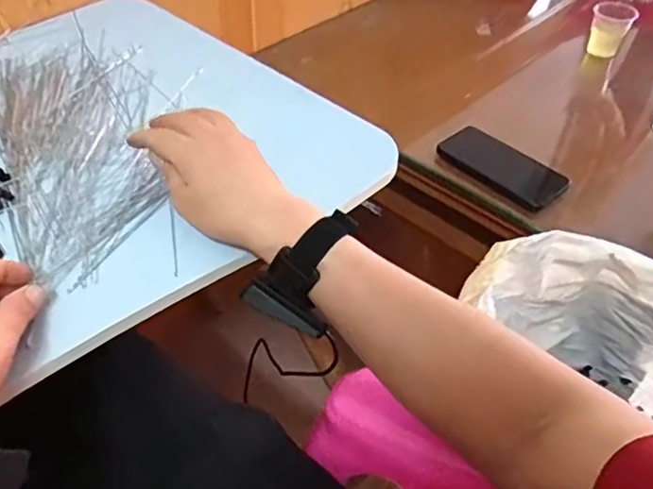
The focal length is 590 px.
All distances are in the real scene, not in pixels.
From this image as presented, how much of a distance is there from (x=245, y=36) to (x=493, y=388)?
0.748 metres

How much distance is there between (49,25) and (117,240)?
0.400 meters

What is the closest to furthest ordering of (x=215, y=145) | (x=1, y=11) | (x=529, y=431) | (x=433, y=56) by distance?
(x=529, y=431) → (x=215, y=145) → (x=1, y=11) → (x=433, y=56)

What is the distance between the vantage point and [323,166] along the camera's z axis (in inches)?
25.13

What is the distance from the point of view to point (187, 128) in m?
0.455

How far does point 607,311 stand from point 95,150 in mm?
582

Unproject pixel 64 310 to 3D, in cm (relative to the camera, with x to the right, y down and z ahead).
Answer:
(-18.7, 4.7, 41.0)

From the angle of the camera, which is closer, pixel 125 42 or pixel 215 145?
pixel 215 145

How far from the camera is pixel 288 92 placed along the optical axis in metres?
0.607

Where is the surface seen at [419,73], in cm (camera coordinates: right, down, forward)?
(19.3, -35.9, 123.6)

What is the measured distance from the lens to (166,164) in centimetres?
44.9

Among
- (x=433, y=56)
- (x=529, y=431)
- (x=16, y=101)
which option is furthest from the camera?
(x=433, y=56)

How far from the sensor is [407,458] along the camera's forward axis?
443 millimetres

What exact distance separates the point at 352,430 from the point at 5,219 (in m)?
0.329

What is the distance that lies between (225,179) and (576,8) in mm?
1309

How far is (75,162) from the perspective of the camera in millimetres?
519

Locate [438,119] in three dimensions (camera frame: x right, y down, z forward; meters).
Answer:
(0.241, -0.270, 1.274)

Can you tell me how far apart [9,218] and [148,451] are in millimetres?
223

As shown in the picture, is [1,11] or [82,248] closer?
[82,248]

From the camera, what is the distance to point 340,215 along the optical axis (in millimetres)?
441

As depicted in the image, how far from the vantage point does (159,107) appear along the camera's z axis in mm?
586

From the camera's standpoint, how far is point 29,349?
38.4 centimetres

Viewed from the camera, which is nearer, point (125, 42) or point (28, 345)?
point (28, 345)
